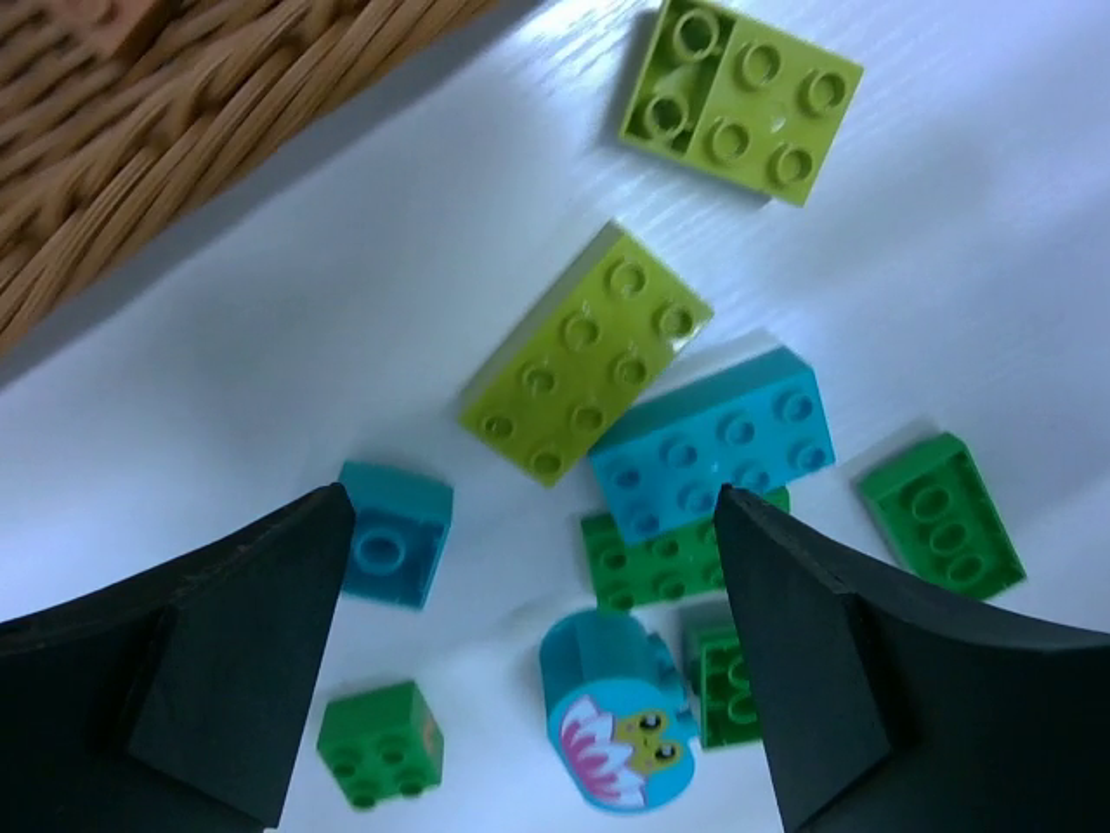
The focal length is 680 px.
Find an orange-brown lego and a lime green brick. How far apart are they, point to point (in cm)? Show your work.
Orange-brown lego: at (117, 26), depth: about 13.0 cm
Lime green brick: at (618, 316), depth: about 16.4 cm
Gap across the image: about 11.2 cm
Depth gap = 16.4 - 13.0 = 3.4 cm
Distance = sqrt(gap across the image^2 + depth gap^2) = sqrt(11.2^2 + 3.4^2) = 11.7 cm
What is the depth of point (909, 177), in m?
0.17
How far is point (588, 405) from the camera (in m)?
0.17
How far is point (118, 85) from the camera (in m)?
0.14
